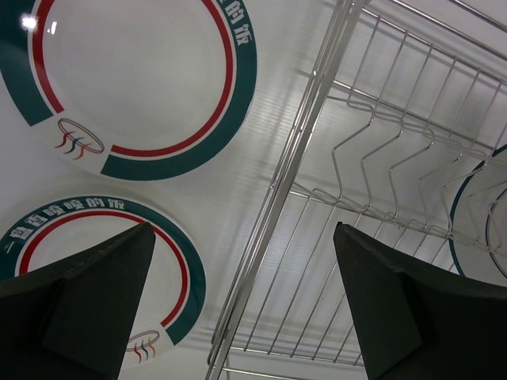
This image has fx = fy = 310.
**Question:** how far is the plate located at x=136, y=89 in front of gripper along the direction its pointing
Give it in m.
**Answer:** 0.157 meters

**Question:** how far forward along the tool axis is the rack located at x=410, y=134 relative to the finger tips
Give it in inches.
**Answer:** 6.9 inches

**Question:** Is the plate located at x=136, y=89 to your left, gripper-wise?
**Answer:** yep

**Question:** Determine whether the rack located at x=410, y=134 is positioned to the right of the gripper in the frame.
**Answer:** yep

